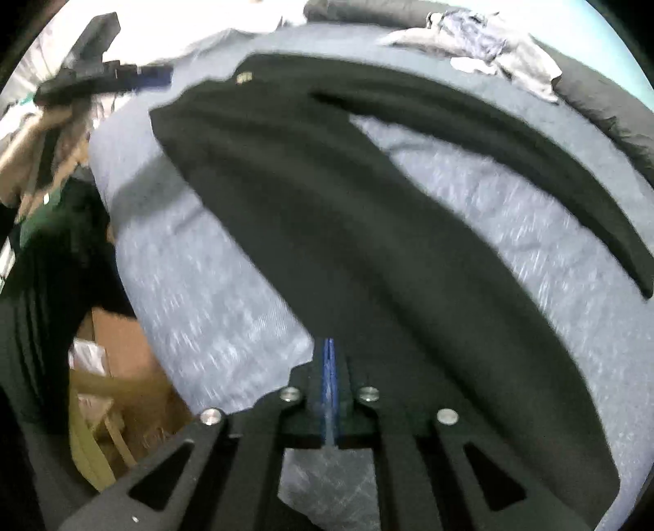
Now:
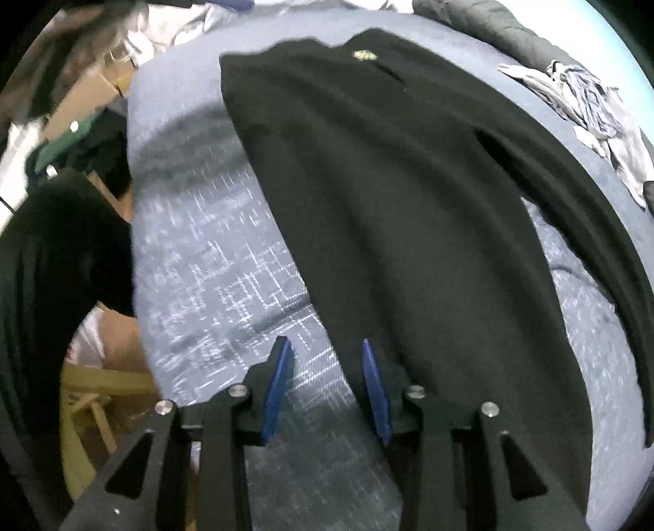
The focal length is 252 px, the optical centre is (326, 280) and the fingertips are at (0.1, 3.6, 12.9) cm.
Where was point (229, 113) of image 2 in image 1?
[166, 154]
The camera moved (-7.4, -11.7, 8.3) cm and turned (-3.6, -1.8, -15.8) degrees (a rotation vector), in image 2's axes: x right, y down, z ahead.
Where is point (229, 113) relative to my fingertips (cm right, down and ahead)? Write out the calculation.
Match in image 1: (166, 154)
Lens distortion: too large to triangulate
Depth by eye ≈ 21.0 cm
Right of the camera ≈ -10.4 cm
Down from the camera ≈ -17.7 cm
From the fingertips = (right, down, depth) - fingertips = (-10.4, -17.7, 21.0) - (0.1, 3.6, 12.9) = (-10.5, -21.3, 8.1) cm
Would closing now pinch that exact spot? no
